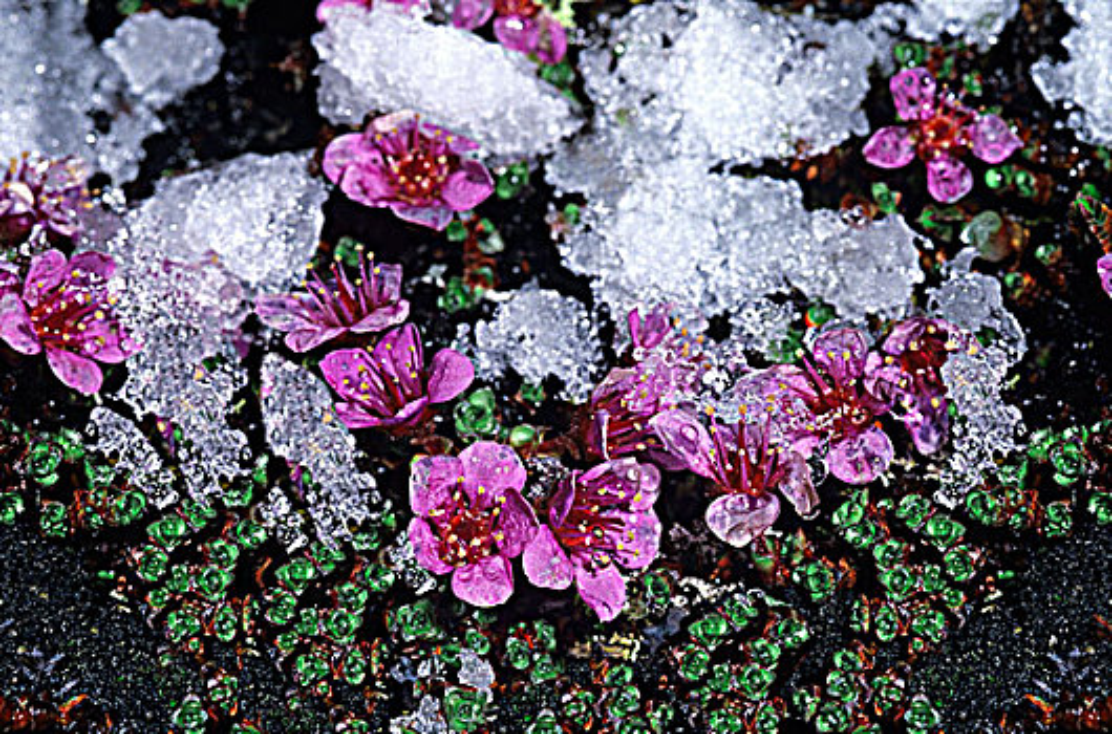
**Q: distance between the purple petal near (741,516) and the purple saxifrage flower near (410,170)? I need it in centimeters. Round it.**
4

